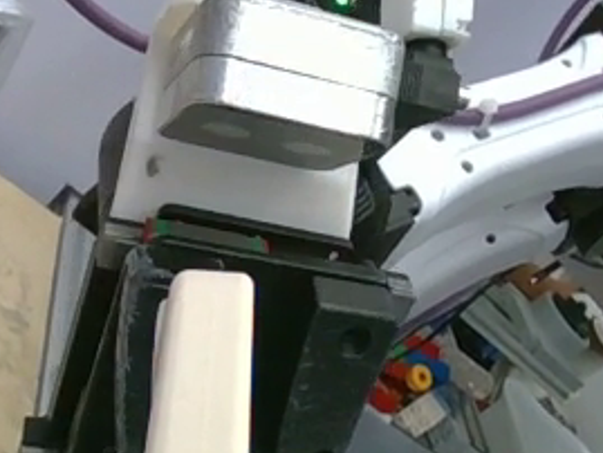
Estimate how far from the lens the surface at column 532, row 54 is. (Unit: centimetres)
about 78.6cm

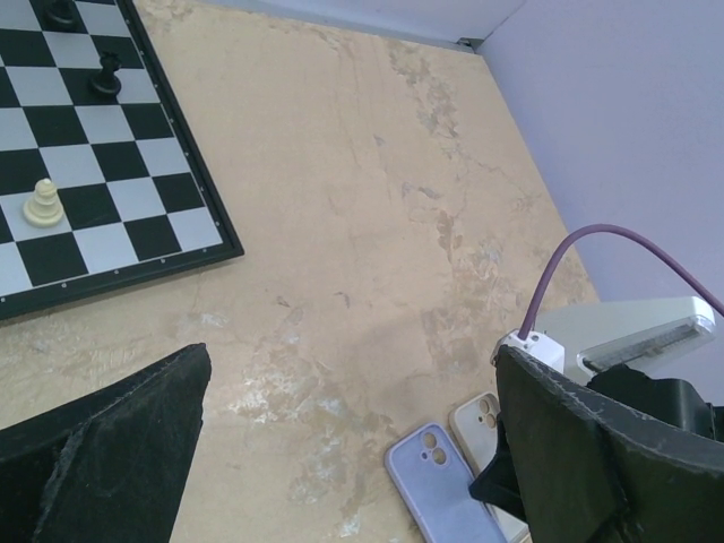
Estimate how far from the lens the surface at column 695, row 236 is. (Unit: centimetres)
about 68.1cm

